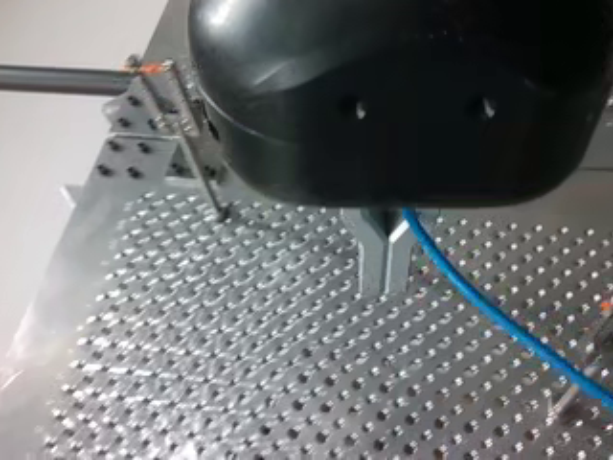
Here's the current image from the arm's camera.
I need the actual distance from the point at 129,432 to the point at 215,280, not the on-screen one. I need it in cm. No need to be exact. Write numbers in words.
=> thirteen centimetres
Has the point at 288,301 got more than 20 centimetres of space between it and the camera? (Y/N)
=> Y
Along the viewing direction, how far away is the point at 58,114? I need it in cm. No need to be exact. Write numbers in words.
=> one hundred sixty-two centimetres
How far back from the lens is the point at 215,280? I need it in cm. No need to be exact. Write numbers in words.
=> forty-eight centimetres
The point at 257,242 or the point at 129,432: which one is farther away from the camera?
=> the point at 257,242
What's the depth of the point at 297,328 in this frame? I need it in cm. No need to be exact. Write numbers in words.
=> forty-five centimetres
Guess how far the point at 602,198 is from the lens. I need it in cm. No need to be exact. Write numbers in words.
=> forty-eight centimetres
